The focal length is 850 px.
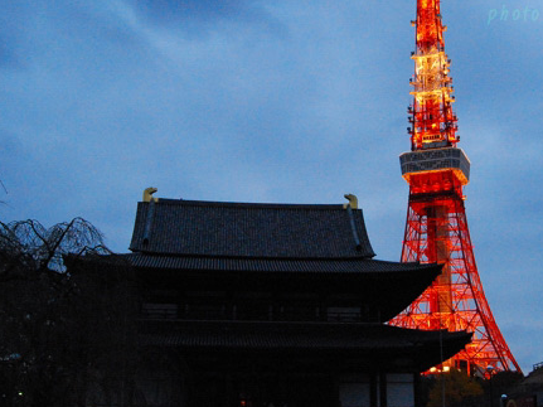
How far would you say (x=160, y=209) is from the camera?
1886 inches

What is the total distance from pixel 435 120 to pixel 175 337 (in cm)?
4464

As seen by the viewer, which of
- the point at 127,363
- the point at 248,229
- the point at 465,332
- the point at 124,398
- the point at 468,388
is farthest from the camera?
the point at 468,388

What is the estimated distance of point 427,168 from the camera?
238 ft

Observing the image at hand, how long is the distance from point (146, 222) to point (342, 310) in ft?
38.5

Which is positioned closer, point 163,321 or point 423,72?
point 163,321

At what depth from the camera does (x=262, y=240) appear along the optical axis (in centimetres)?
4614

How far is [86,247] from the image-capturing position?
796 inches

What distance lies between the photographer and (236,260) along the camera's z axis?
42.1 metres

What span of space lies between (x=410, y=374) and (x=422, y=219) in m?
33.9

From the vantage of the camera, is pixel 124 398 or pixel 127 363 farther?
pixel 124 398

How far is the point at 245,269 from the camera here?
3977 centimetres

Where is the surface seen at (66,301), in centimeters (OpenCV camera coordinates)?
(-439, 210, 1861)

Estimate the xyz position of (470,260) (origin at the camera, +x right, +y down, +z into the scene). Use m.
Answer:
(16.40, 4.68, 68.95)

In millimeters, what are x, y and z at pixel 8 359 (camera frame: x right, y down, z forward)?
(-6012, 3572, 20024)

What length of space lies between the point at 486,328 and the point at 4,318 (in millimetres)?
53896

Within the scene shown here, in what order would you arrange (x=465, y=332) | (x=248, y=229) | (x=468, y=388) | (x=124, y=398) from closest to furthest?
(x=124, y=398) < (x=465, y=332) < (x=248, y=229) < (x=468, y=388)

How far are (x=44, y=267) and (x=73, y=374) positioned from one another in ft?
21.1

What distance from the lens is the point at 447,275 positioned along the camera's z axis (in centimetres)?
6844

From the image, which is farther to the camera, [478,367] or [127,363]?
[478,367]

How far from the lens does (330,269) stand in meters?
40.2

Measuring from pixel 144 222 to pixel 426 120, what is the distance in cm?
3772

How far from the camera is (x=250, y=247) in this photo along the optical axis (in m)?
45.2
